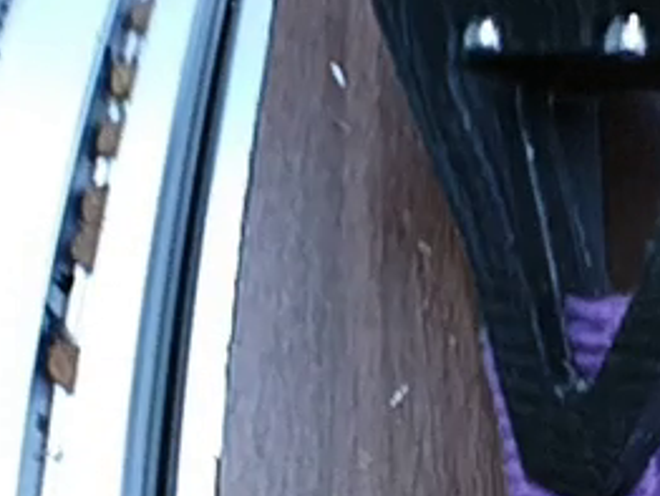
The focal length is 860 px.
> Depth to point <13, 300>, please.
0.140 metres
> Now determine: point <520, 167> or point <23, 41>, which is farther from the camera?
point <23, 41>
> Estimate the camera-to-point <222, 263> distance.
0.146 metres
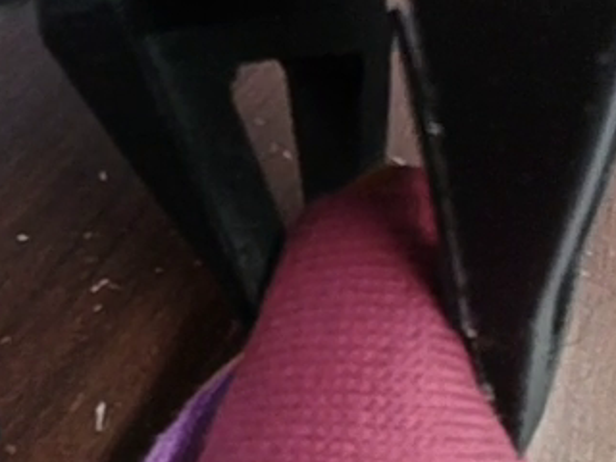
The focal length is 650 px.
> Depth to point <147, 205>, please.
0.135 metres
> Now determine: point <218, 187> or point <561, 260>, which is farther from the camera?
point <218, 187>
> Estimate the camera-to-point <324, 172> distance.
0.118 metres
